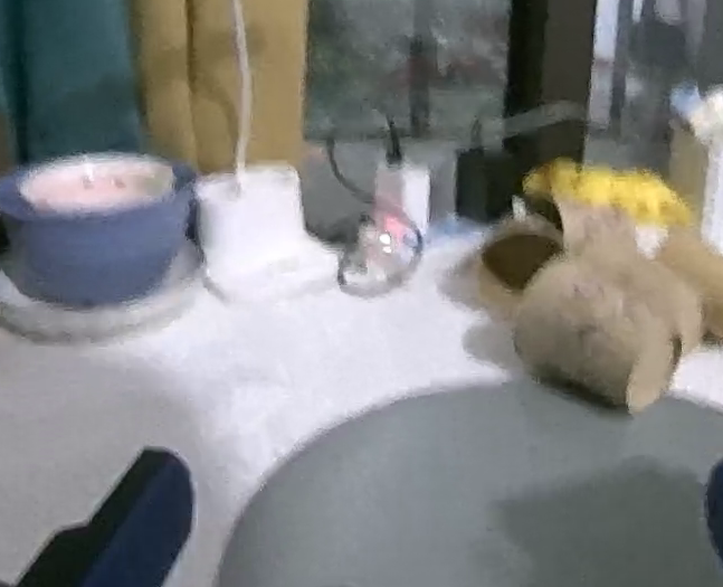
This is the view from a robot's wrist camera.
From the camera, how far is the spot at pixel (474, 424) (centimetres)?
37.0 centimetres.
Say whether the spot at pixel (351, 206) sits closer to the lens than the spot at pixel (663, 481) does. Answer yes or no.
No.
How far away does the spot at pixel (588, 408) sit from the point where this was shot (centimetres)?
38.0 centimetres.
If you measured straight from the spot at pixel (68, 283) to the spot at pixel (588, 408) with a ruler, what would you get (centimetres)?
35.1 centimetres.
